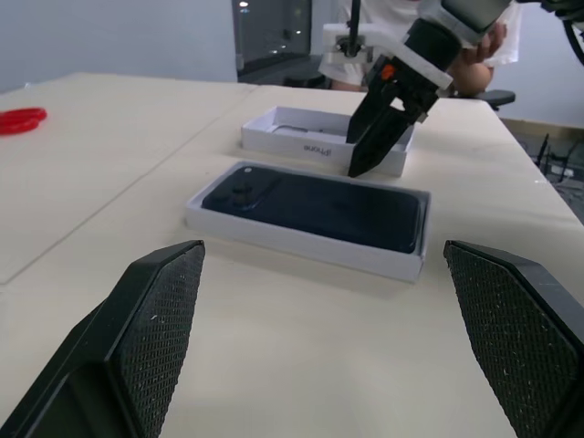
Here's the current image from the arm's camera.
Along the camera's viewing axis, the shallow white box at pixel 301,239 is 24.2 cm out.
Between point 335,289 and the white lid at pixel 301,138, the greater distance from the camera belongs to the white lid at pixel 301,138.
Point 431,59 appears at a camera distance of 29.3 cm.
The white lid at pixel 301,138 lies at a distance from the shallow white box at pixel 301,239 of about 16.4 cm.
In this image, the depth of point 361,49 is roughly 29.7 cm.
Between point 55,244 and point 306,262, the distance is 18.1 cm.
Seen from the camera, point 306,262 lies at a depth of 24.3 cm.
distance from point 431,59 to point 361,49 is roughly 5.8 cm
